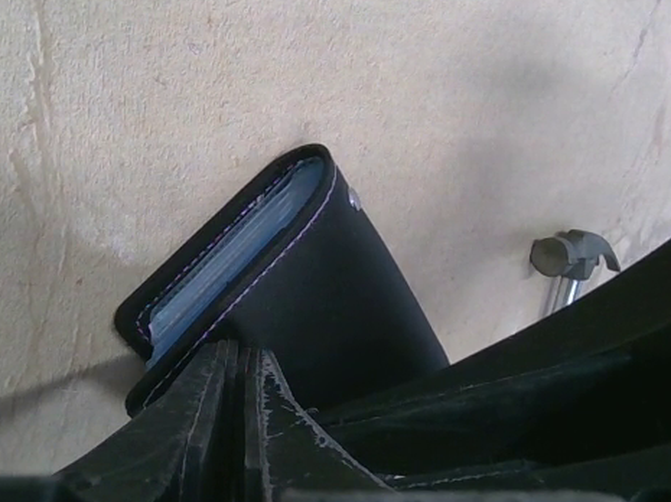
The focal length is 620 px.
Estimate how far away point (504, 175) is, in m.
0.243
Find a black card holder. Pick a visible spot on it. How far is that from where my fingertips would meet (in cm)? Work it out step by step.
Where the fingertips would meet: at (237, 360), depth ≈ 14.8 cm
Black card holder: at (284, 282), depth ≈ 16.5 cm
Forward = object depth − fingertip depth = 16.5 − 14.8 = 1.7 cm
Right of the fingertips ≈ 1.2 cm
Down from the fingertips ≈ -1.8 cm
Straight-line distance = √(forward² + right² + down²) = √(1.7² + 1.2² + (-1.8)²) = 2.8 cm
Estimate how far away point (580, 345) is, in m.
0.142
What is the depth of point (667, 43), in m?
0.306
